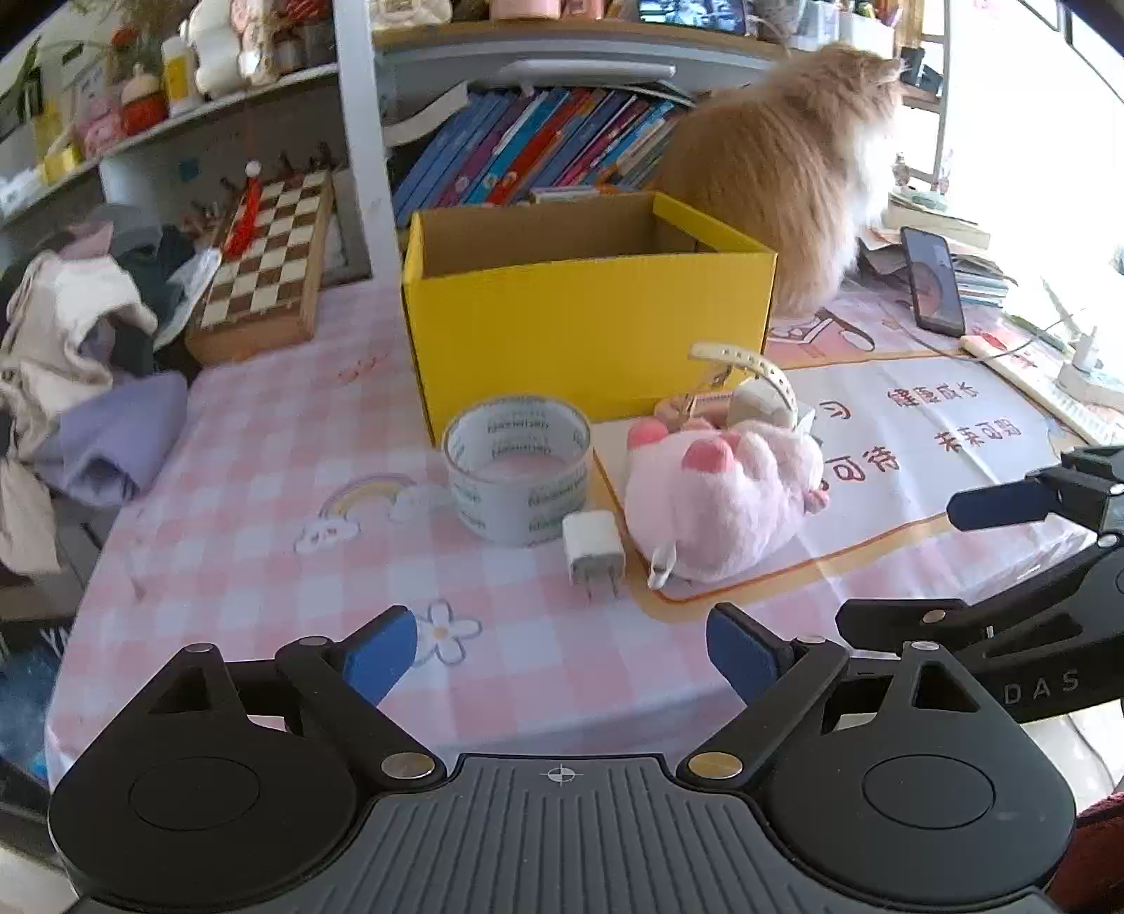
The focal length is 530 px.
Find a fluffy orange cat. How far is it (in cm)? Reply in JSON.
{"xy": [787, 162], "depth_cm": 43.2}
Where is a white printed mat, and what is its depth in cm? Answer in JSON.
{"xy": [914, 451], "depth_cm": 33.8}
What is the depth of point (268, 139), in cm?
65.7
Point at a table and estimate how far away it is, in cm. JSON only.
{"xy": [232, 451], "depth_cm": 35.7}
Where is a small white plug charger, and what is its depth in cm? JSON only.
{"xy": [594, 549], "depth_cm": 25.0}
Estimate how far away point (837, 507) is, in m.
0.298
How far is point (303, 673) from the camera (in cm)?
7.7
